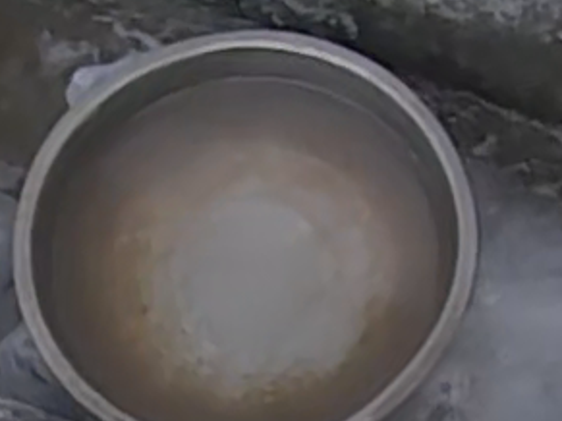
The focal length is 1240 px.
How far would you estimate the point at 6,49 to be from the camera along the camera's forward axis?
0.84 metres

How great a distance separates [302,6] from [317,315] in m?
0.20

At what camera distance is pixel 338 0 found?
758 mm

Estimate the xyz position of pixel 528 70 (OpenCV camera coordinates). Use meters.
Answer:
(0.146, -0.083, 0.741)

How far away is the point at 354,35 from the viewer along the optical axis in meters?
0.78

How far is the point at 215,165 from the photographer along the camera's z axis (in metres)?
0.76

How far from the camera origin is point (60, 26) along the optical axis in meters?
0.83

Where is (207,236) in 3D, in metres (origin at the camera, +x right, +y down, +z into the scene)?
(-0.045, 0.016, 0.751)

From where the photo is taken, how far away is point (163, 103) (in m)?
0.74

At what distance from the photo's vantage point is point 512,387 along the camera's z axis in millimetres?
719

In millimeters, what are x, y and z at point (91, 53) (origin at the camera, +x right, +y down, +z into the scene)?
(-126, -104, 821)

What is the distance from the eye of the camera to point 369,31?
0.77m

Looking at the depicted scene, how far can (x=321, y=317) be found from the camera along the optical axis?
2.411 feet

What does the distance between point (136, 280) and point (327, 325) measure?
117mm

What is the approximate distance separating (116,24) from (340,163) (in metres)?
0.19
